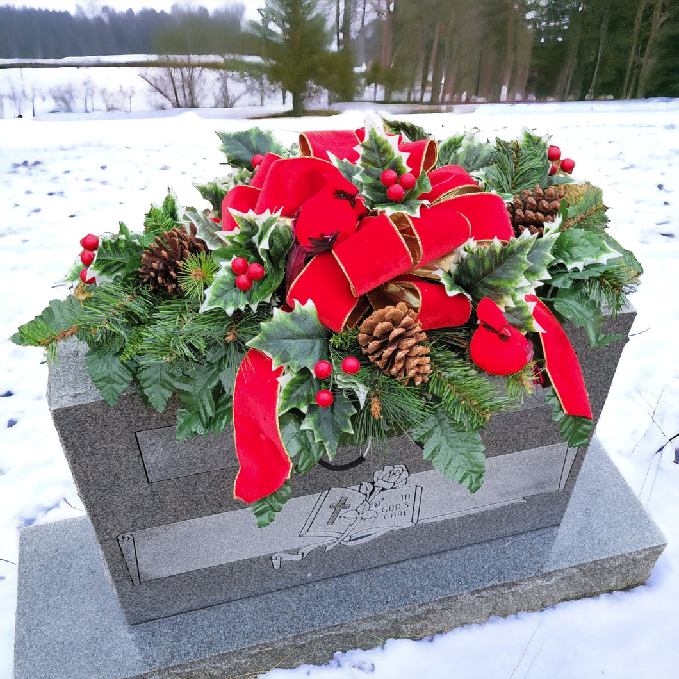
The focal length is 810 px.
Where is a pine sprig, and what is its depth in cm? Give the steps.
Pixel: (464, 391)
Edge pixels: (430, 357), (490, 416)
Span in the image = √((490 − 430)² + (416 − 357)²) = 84 px
Physical span ≈ 10.0 cm
Depth = focal length × physical span ÷ span in the image = 810 × 10.0 ÷ 84 = 96.4 cm
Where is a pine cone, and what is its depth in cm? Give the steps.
Pixel: (396, 343)
Edge pixels: (374, 312), (422, 382)
Span in the image = √((422 − 374)² + (382 − 312)²) = 85 px
Physical span ≈ 9.7 cm
Depth = focal length × physical span ÷ span in the image = 810 × 9.7 ÷ 85 = 92.4 cm
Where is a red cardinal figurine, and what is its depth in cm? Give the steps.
Pixel: (328, 215)
Edge pixels: (302, 249), (353, 184)
Span in the image = √((353 − 302)² + (249 − 184)²) = 83 px
Physical span ≈ 9.5 cm
Depth = focal length × physical span ÷ span in the image = 810 × 9.5 ÷ 83 = 92.7 cm
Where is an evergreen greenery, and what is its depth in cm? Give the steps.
Pixel: (296, 335)
Edge pixels: (16, 340), (634, 283)
Span in the image = √((634 − 16)² + (340 − 283)²) = 621 px
Physical span ≈ 74.4 cm
Depth = focal length × physical span ÷ span in the image = 810 × 74.4 ÷ 621 = 97.0 cm
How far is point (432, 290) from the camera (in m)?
0.96
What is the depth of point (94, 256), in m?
1.01
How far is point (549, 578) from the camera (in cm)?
138.3
